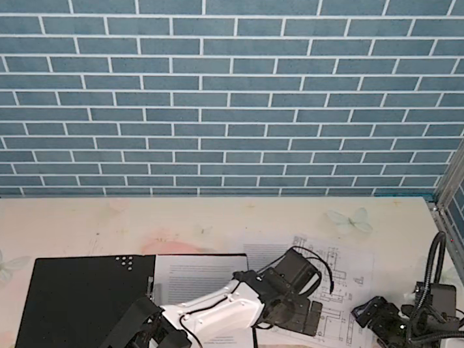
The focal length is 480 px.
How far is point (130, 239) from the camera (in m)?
1.161
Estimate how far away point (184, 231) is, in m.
1.175
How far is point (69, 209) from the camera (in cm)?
122.8
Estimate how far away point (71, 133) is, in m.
1.129
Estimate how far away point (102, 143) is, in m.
1.146
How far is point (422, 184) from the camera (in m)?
1.263
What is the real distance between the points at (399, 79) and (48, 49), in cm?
73.0
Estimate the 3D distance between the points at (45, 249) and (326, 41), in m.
0.765
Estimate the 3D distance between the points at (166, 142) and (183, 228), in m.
0.213
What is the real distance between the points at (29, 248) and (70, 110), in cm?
33.6
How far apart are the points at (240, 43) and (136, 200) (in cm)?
47.5
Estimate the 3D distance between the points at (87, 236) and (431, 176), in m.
0.890
